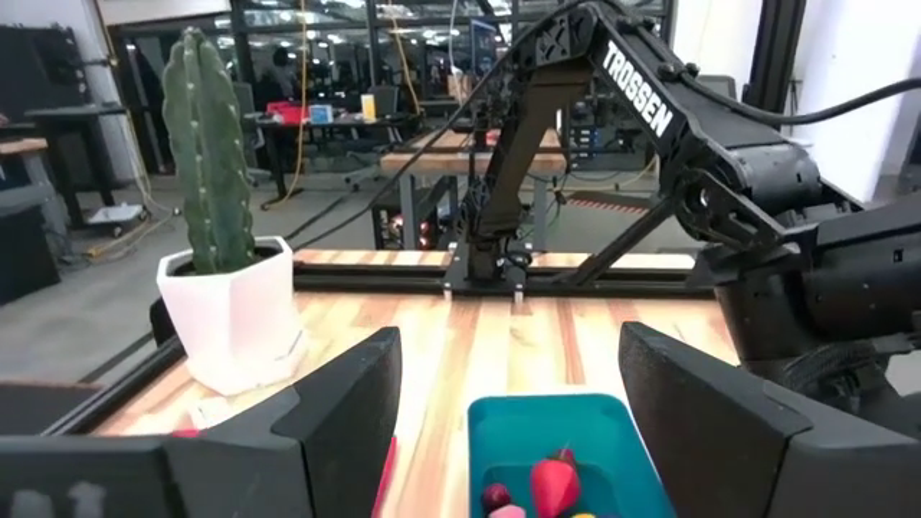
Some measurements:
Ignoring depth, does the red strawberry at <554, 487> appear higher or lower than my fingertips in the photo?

Lower.

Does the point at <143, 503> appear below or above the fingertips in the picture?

Below.

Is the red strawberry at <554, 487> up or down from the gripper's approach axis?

Down.

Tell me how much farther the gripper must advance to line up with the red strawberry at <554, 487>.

6.9 inches.

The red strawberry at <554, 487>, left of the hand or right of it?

Right.

